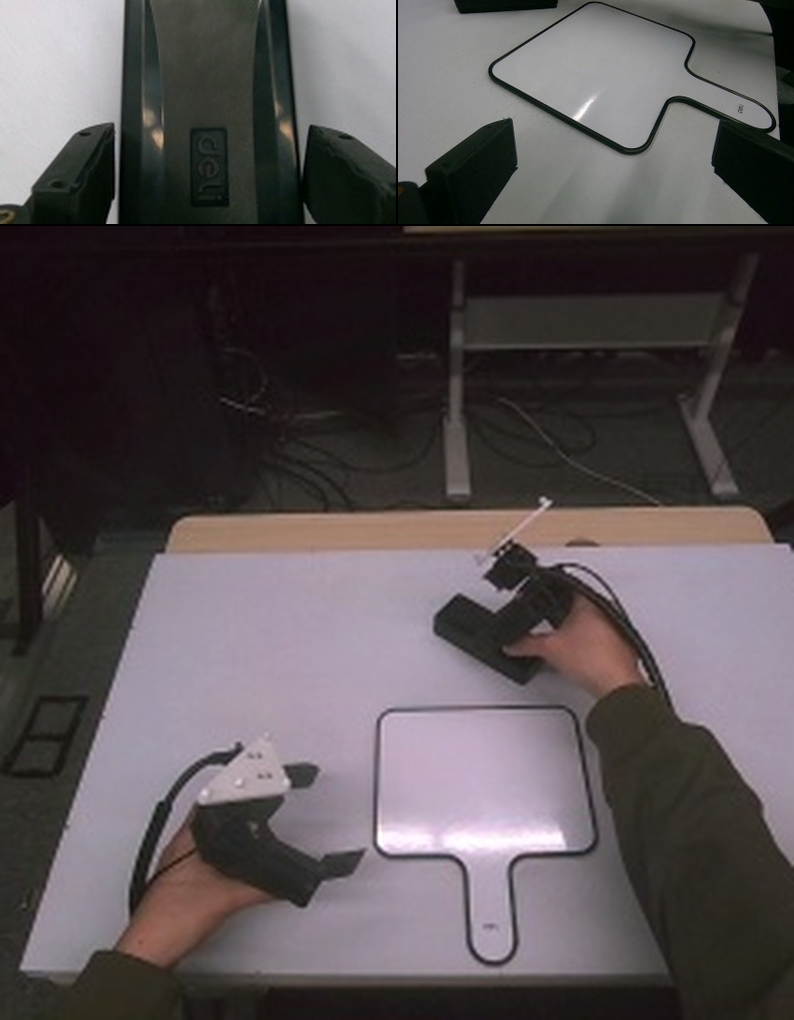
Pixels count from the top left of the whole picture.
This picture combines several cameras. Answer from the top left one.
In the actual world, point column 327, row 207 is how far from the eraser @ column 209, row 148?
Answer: About 2.7 cm
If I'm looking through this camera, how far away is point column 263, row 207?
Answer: About 7.8 cm
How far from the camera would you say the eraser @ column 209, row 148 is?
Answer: About 7.9 cm
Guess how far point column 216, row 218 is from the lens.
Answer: About 7.7 cm
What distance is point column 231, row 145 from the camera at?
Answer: About 8.0 cm
